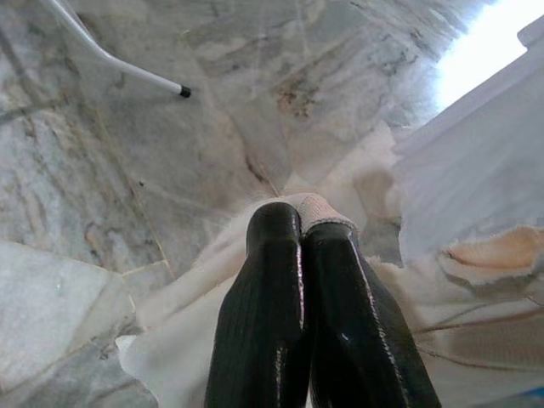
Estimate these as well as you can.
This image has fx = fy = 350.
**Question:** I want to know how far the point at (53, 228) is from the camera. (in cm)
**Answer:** 68.3 cm

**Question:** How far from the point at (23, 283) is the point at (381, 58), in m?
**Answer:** 1.291 m

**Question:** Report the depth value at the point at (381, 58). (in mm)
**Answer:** 1291 mm

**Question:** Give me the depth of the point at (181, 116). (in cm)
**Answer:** 89.5 cm

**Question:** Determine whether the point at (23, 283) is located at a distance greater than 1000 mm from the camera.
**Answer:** Nope

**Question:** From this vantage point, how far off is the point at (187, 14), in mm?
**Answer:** 1069 mm

